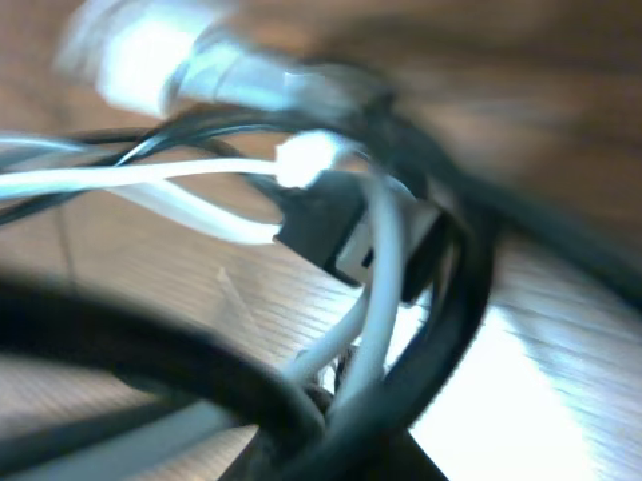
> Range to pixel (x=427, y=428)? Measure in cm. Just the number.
13.6
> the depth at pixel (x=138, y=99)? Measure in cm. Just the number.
17.2
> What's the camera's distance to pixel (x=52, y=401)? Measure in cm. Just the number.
26.9
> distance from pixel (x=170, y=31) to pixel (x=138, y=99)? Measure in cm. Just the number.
3.1
